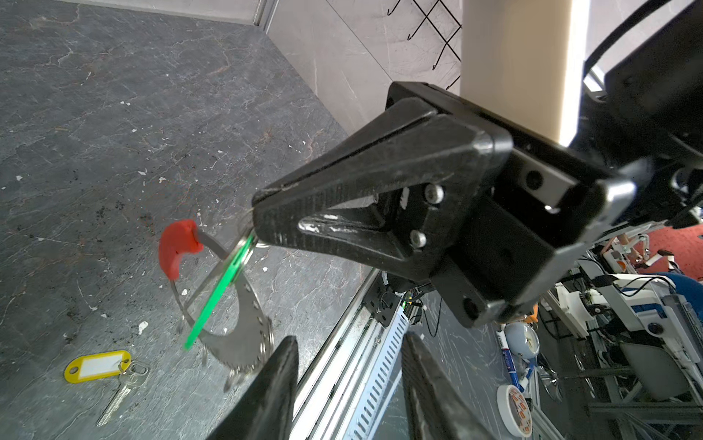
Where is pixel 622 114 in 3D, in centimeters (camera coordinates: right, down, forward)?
(12.2, -3.9, 11.0)

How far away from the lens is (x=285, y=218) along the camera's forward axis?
3.36 inches

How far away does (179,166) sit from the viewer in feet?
1.327

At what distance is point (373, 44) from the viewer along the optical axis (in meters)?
0.675

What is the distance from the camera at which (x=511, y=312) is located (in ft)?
0.324

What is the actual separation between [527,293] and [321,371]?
37.9 centimetres

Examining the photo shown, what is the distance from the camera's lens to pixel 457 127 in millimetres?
82

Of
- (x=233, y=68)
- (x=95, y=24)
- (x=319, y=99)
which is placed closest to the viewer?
(x=95, y=24)

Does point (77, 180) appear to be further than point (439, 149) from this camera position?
Yes

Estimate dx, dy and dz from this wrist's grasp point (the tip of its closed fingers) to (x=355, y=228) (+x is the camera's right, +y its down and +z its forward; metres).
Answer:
(0.003, -0.043, 0.012)

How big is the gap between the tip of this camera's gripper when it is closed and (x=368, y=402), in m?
0.395

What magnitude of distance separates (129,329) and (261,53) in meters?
0.673

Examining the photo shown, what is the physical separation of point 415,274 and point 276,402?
0.232ft

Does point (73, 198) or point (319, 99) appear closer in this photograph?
point (73, 198)

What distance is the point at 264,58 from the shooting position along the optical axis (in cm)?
68.9

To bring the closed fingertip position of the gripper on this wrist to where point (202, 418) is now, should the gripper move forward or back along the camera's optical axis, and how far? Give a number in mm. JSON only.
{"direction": "forward", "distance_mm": 188}

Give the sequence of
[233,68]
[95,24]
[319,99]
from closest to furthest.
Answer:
[95,24], [233,68], [319,99]

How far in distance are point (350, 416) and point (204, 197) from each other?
0.398 m

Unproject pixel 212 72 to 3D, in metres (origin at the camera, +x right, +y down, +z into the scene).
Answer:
(-0.310, -0.282, 0.547)

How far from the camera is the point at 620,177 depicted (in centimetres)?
7.2

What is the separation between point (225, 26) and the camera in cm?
65.2

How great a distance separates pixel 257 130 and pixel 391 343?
50.4 cm

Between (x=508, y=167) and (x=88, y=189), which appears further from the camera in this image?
(x=88, y=189)

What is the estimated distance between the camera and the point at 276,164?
1.740ft

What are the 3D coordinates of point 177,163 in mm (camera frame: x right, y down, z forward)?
(-286, -69, 405)

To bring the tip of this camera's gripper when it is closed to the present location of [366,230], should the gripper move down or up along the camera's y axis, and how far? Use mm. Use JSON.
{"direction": "up", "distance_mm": 42}

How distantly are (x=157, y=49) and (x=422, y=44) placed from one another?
0.587 m
